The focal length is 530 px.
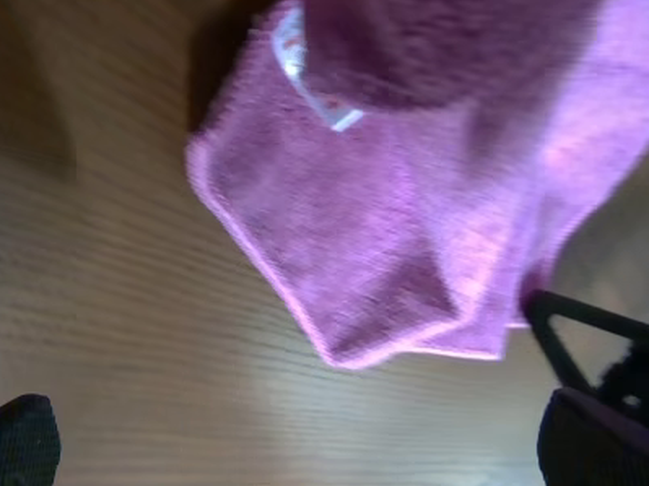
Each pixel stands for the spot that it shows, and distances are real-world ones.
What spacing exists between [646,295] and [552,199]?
0.288 m

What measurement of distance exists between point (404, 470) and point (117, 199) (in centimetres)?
29.6

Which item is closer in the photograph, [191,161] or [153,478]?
[191,161]

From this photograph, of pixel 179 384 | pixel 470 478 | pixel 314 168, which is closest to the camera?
pixel 314 168

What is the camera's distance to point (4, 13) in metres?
0.096

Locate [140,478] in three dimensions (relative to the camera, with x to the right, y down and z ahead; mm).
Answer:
(-69, 89, 196)

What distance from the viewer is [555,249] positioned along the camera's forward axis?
0.941 ft

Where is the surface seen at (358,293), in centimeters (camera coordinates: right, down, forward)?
(1.2, 1.9, 20.0)

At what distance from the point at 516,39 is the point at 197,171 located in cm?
7.8

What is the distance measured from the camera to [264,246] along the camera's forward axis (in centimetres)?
16.2

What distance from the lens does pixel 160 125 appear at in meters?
0.127

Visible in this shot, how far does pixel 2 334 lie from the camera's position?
0.131 m

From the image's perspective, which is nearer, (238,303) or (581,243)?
(238,303)

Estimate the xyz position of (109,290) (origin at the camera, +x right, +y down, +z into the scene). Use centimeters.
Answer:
(-6.0, 1.3, 14.4)

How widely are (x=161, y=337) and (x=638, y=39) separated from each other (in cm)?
18.7

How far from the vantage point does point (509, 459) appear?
502mm

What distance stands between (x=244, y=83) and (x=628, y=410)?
0.802 feet

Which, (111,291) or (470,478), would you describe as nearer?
(111,291)

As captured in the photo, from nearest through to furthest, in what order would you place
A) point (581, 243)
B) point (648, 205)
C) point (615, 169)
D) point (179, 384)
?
point (179, 384), point (615, 169), point (581, 243), point (648, 205)

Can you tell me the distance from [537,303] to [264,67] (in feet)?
0.688

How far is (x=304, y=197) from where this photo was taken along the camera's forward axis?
164 mm

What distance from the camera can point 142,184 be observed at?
133mm

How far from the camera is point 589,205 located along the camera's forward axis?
10.70 inches
